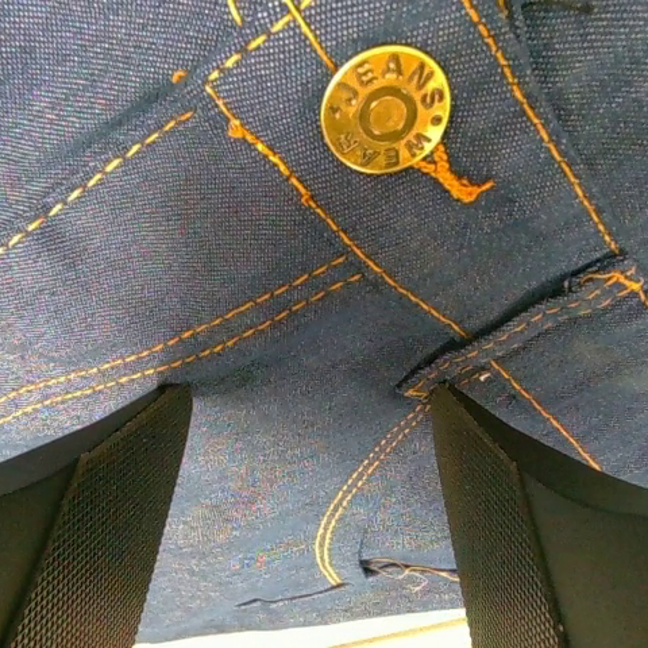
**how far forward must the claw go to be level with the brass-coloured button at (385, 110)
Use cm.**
0.9 cm

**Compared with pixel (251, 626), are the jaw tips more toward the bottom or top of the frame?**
Top

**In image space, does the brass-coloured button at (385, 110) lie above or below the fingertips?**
Above

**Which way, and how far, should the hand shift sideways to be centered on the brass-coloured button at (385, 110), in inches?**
Right 0.6 in

